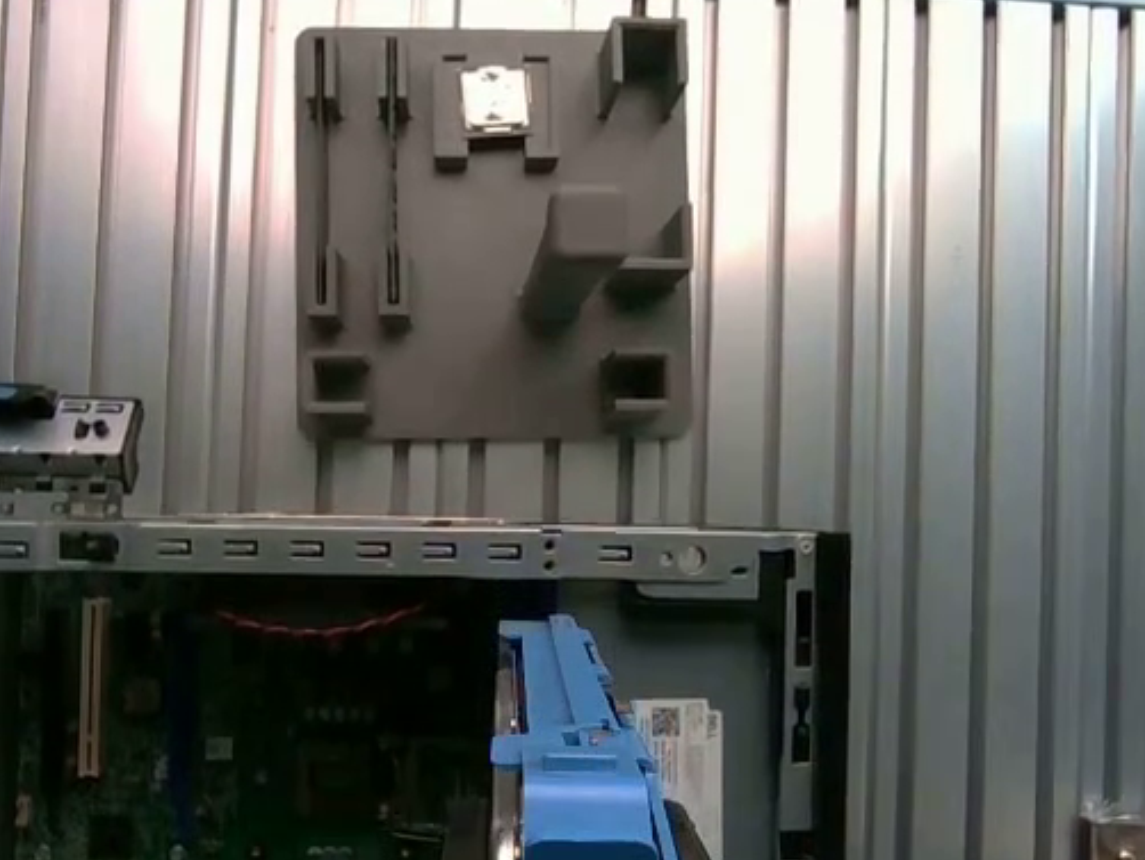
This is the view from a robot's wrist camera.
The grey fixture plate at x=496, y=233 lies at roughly 47.3 cm from the camera.
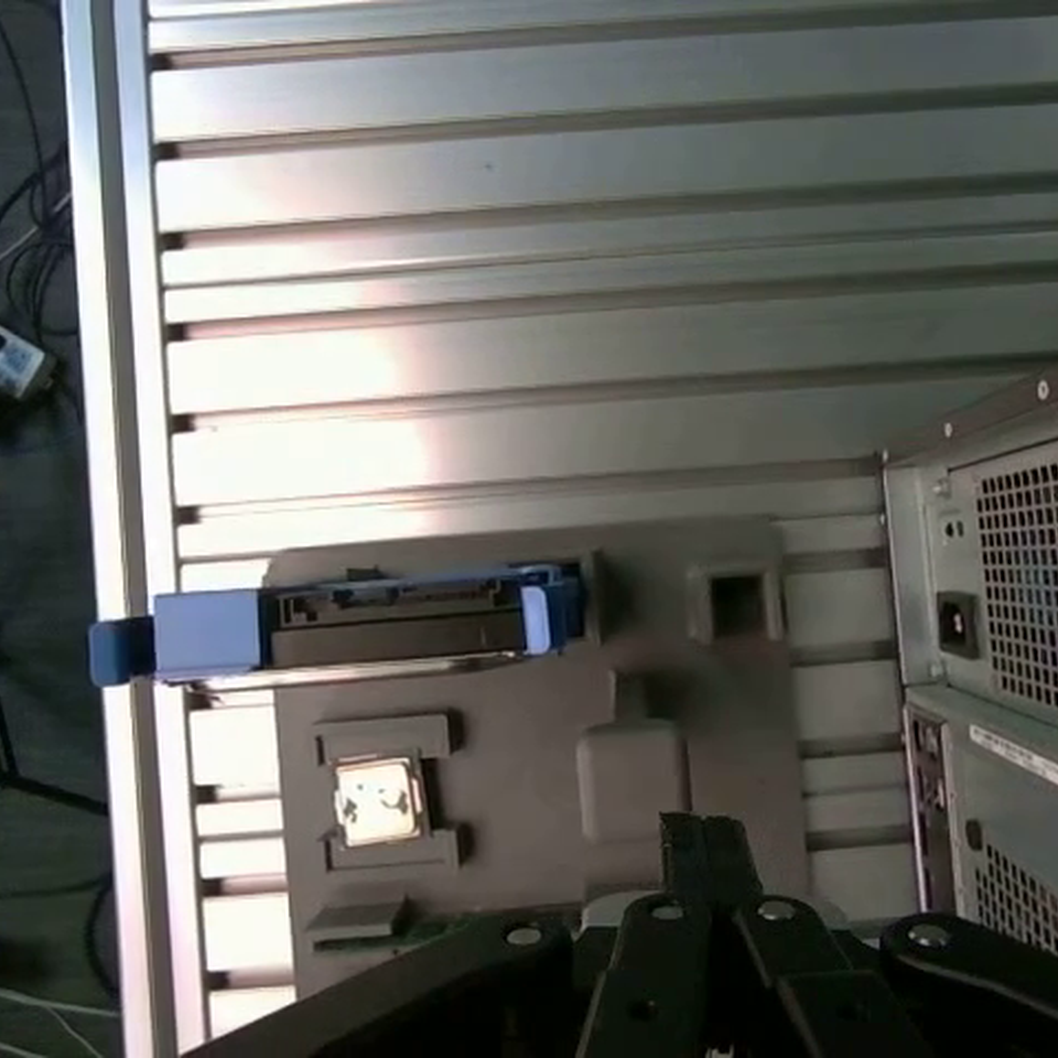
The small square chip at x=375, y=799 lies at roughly 35.2 cm from the camera.
